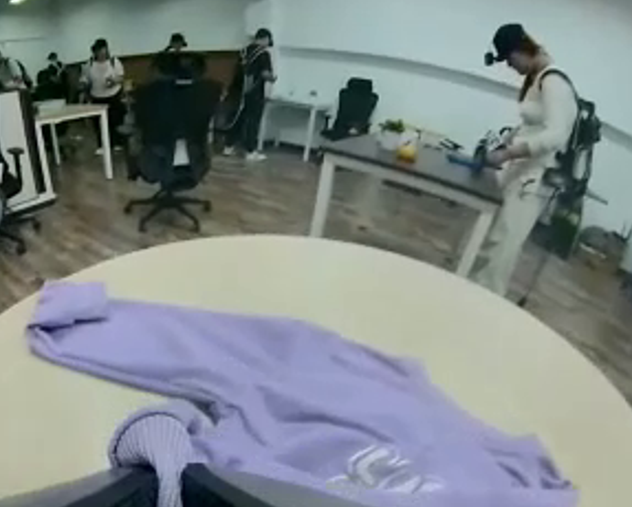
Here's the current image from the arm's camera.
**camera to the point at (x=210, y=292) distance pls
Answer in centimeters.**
roughly 44.1 centimeters

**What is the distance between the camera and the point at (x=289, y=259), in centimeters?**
roughly 57.7 centimeters

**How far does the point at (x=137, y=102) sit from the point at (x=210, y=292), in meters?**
roughly 1.731 meters

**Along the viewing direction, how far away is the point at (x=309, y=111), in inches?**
roughly 186.6 inches

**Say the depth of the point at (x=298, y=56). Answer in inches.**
roughly 179.8 inches

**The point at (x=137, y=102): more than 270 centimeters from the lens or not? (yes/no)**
no

